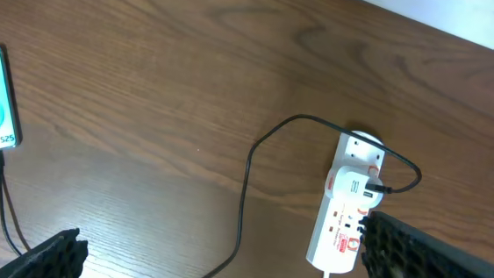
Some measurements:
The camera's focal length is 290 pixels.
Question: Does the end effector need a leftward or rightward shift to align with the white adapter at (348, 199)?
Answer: right

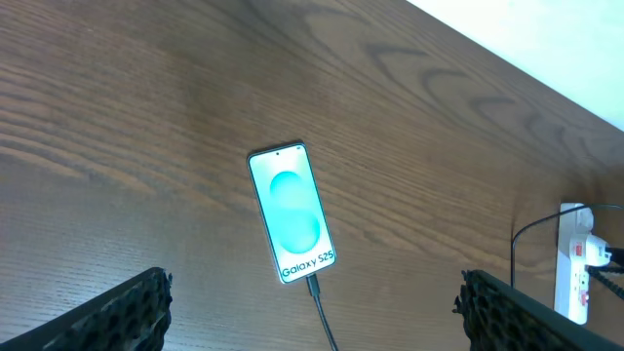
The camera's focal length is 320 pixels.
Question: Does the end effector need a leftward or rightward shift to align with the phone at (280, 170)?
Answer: left

